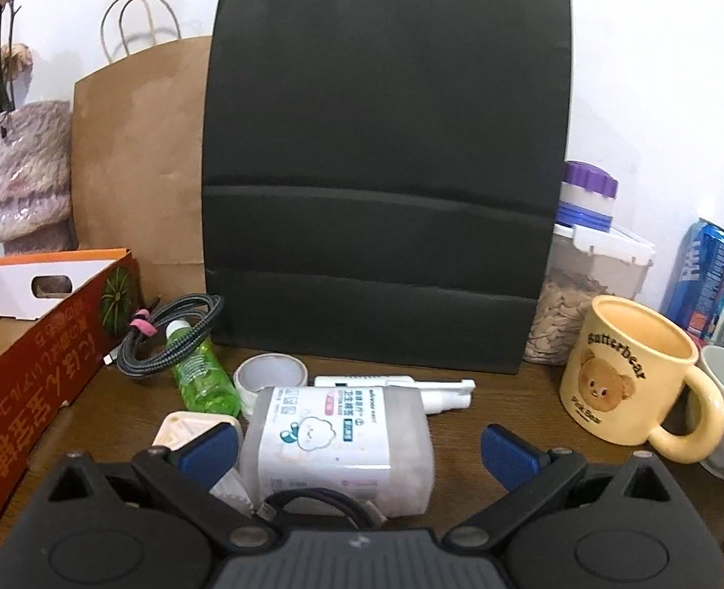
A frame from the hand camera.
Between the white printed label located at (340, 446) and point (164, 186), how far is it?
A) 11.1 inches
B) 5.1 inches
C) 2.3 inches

A) 11.1 inches

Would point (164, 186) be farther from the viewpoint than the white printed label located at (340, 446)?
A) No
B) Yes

B) Yes

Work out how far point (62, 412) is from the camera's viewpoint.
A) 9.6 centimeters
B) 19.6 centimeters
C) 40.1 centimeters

B) 19.6 centimeters

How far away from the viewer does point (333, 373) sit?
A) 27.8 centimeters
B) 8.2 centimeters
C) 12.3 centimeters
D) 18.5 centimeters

A) 27.8 centimeters

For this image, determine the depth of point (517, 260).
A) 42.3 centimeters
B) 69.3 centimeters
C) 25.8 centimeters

C) 25.8 centimeters

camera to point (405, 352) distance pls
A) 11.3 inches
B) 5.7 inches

A) 11.3 inches

